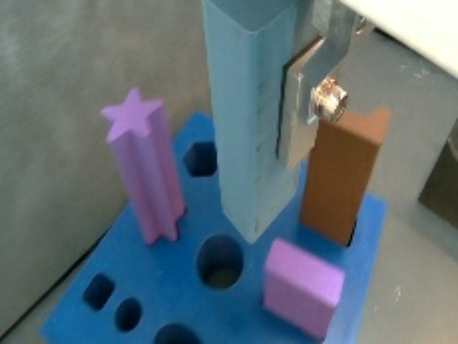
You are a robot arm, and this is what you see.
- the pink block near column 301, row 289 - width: 0.050 metres
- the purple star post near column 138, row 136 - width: 0.044 metres
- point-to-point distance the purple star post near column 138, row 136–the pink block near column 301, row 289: 0.138 metres
